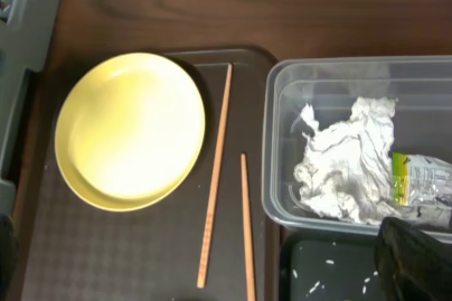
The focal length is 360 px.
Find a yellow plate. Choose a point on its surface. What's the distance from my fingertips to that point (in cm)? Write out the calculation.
Where the fingertips would meet: at (190, 248), depth: about 9.5 cm
Yellow plate: at (131, 118), depth: about 43.7 cm
Ahead = object depth - fingertip depth = 43.7 - 9.5 = 34.2 cm
Right of the fingertips: about -7.2 cm
Down from the fingertips: about -3.1 cm
Straight-line distance = sqrt(ahead^2 + right^2 + down^2) = sqrt(34.2^2 + (-7.2)^2 + (-3.1)^2) = 35.1 cm
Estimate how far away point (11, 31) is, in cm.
44.8
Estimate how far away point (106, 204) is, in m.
0.406
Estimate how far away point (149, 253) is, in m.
0.383
